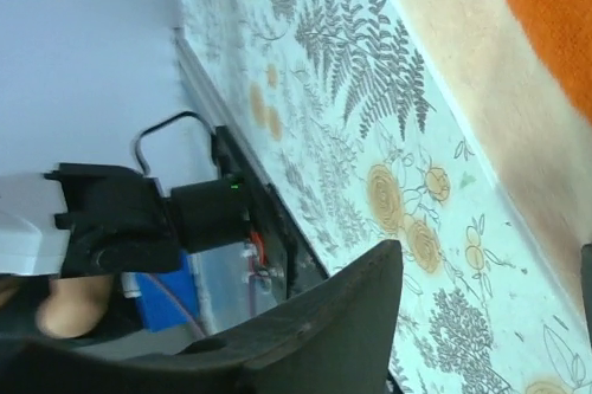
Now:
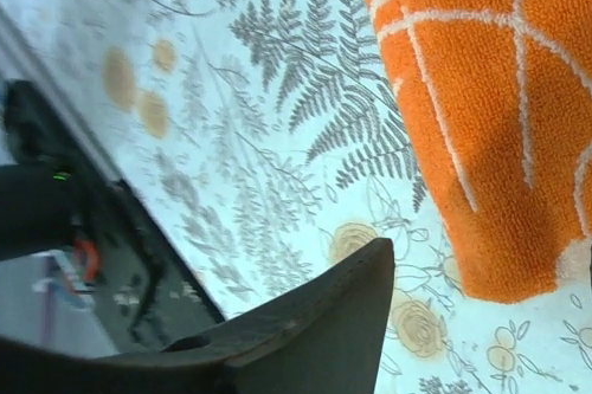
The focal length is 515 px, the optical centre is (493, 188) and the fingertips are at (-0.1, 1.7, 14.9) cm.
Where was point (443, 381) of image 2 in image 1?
[446, 291]
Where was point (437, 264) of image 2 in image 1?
[423, 181]
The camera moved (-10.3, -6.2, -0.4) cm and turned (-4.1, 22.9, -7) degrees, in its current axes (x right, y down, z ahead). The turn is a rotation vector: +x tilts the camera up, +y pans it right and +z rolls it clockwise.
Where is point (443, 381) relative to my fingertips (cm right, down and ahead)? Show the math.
Same point in image 1: (446, 291)
Lens distortion: small
Without the rotation = (446, 291) rotated by (4.1, -22.9, 7) degrees = (208, 243)
Shift in x = 208 - 443 = -235 px
Pixels from centre = 208 - 493 = -285 px
Depth = (focal length * move right - pixels from centre * move ahead) / shift = (515 * (-10.3) - (-285) * (-0.4)) / (-235) = (-5304.5 - 114) / (-235) = -5418.5 / (-235) = 23.1 cm
Right of the camera = (x - centre x) * depth / focal length = (443 - 493) * 23.1 / 515 = -2.2 cm
Down from the camera = (y - centre y) * depth / focal length = (381 - 188) * 23.1 / 515 = 8.7 cm
From the fingertips = (right, down, depth) - fingertips = (-2.2, 8.7, 23.1) - (-0.1, 1.7, 14.9) = (-2.1, 7.0, 8.2) cm
If I closed now, would that point be between the fingertips? no
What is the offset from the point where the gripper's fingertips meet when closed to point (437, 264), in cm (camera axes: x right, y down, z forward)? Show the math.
Same point in image 1: (423, 181)
Lens distortion: small
Without the rotation = (423, 181) rotated by (4.1, -22.9, 7) degrees = (192, 116)
Shift in x = 192 - 437 = -245 px
Pixels from centre = 192 - 493 = -301 px
Depth = (focal length * move right - pixels from centre * move ahead) / shift = (515 * (-10.3) - (-301) * (-0.4)) / (-245) = (-5304.5 - 120.4) / (-245) = -5424.9 / (-245) = 22.1 cm
Right of the camera = (x - centre x) * depth / focal length = (437 - 493) * 22.1 / 515 = -2.4 cm
Down from the camera = (y - centre y) * depth / focal length = (264 - 188) * 22.1 / 515 = 3.3 cm
From the fingertips = (right, down, depth) - fingertips = (-2.4, 3.3, 22.1) - (-0.1, 1.7, 14.9) = (-2.3, 1.6, 7.2) cm
If I closed now, would that point be between the fingertips? no
